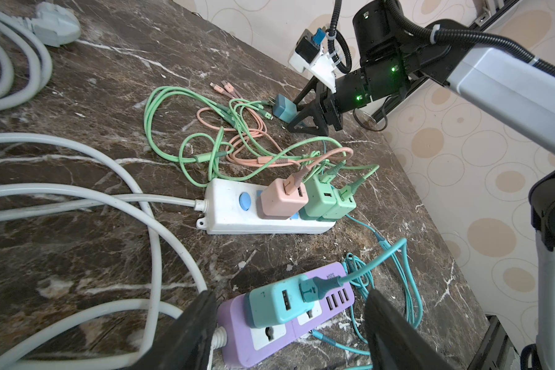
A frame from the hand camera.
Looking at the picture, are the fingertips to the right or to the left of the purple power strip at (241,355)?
Right.
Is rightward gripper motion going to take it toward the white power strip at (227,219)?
No.
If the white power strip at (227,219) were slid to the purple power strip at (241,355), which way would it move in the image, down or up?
Down.
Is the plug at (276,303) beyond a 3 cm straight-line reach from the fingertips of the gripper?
Yes.
